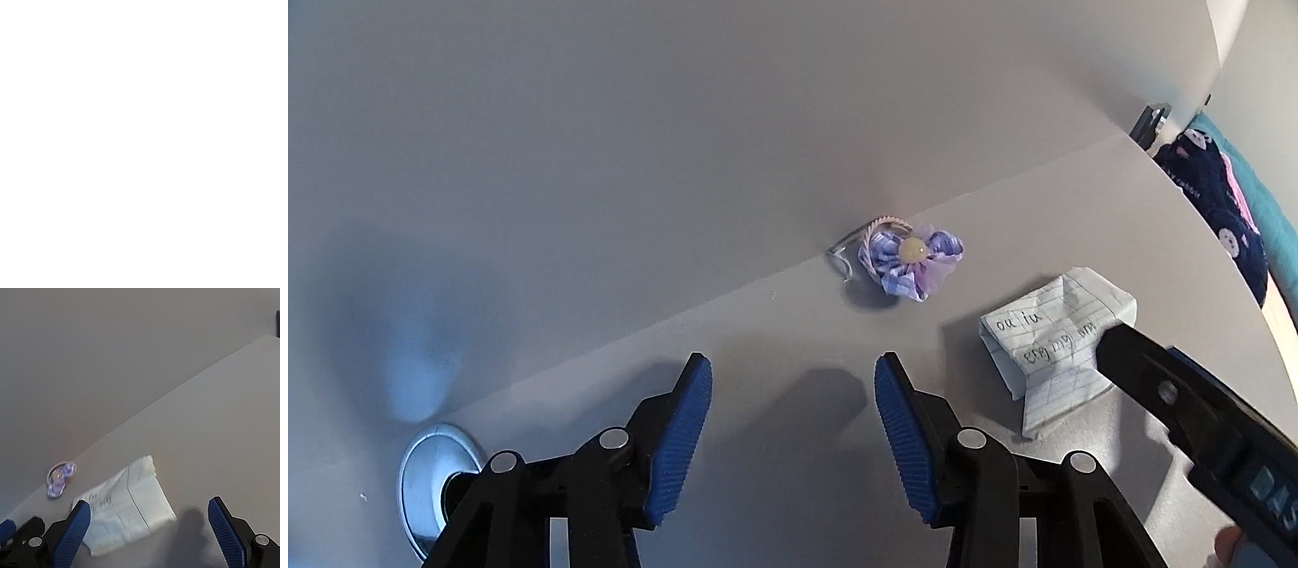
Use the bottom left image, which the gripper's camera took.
Does the camera see the grey table at (275, 444) at a greater distance than the surface at (45, 484)?
A: Yes
B: No
B
Could you figure out which of the surface at (26, 329) and the surface at (137, 288) is farther away?
A: the surface at (26, 329)
B: the surface at (137, 288)
B
Depth difference? the surface at (173, 490) vs. the surface at (142, 507). Use centimeters.
2.4 centimetres
Please report the distance between the lens and the surface at (51, 555).
A: 3.1 centimetres
B: 6.0 centimetres
B
Could you estimate how far the surface at (26, 558) is from the camera?
A: 9.4 centimetres
B: 5.4 centimetres
B
